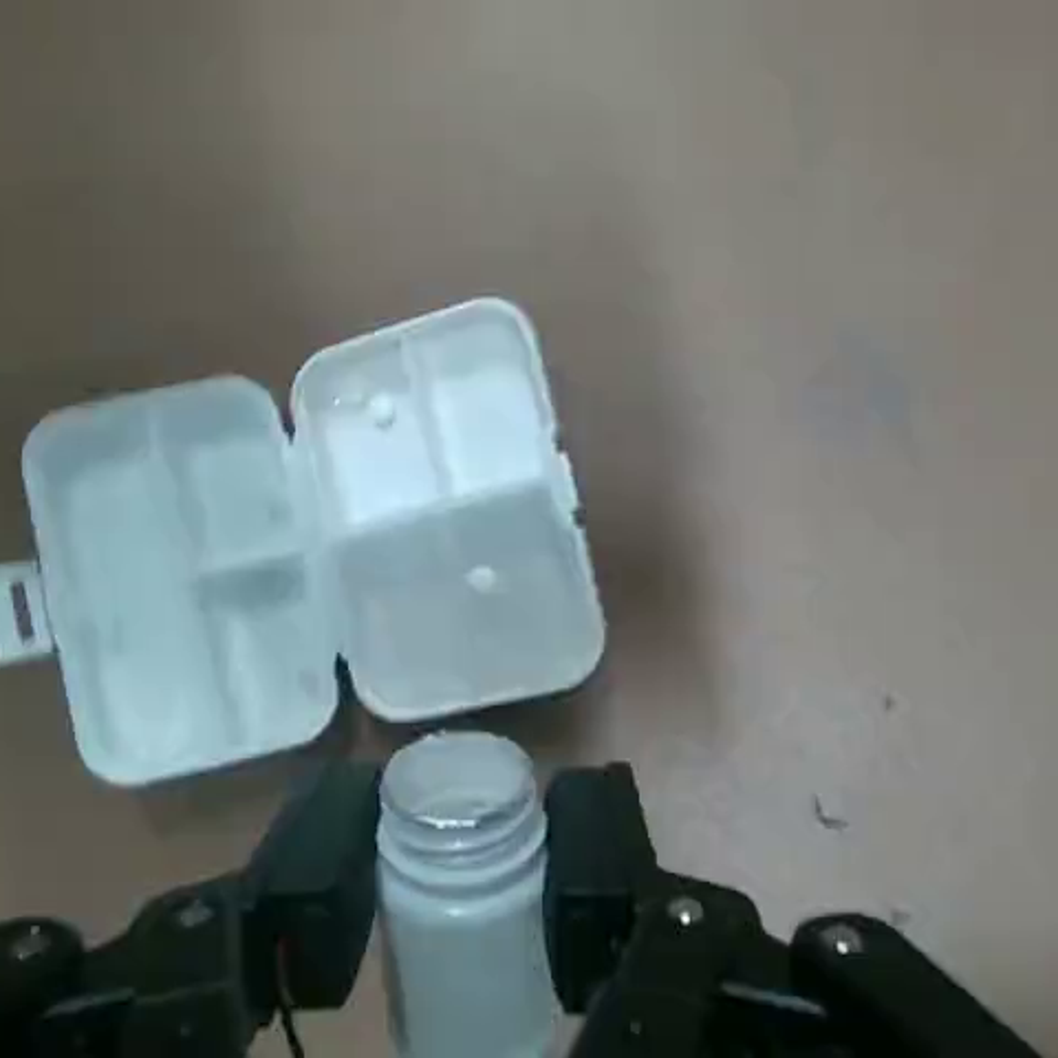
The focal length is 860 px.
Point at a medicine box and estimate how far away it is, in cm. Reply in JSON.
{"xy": [452, 554], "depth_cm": 23.7}
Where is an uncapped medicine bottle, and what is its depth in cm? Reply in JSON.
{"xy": [455, 884], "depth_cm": 11.9}
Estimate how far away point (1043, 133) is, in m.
0.24
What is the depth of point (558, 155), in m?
0.26
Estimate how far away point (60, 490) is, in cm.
24.6
